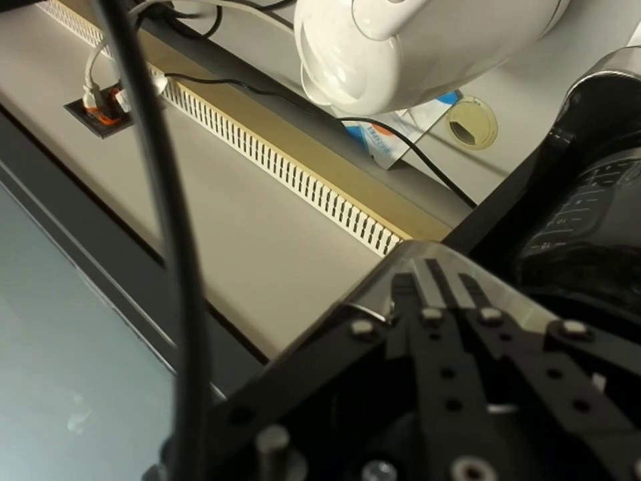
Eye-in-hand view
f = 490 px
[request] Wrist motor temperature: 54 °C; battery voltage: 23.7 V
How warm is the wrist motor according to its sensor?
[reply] The wrist motor is at 54 °C.
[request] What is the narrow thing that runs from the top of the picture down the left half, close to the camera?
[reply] It's a blurry black cable hanging in front of the camera.
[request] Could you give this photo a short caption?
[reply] Robot gripper beside a countertop
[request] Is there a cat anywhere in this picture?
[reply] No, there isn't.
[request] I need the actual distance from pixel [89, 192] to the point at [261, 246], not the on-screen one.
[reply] ~28.1 cm.
